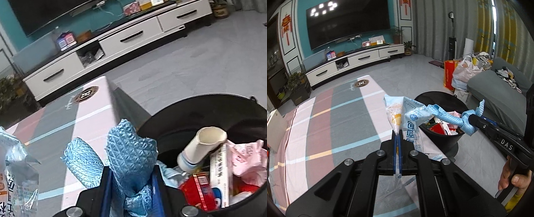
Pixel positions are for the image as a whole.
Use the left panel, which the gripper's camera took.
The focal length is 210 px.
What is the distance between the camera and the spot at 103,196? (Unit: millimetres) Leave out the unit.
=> 87
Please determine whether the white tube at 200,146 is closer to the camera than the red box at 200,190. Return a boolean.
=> False
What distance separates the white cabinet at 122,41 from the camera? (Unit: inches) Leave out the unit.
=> 76.1
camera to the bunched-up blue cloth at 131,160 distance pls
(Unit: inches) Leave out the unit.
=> 4.0
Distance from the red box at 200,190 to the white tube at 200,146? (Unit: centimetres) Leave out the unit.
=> 7.8
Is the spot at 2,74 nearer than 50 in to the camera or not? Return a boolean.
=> False
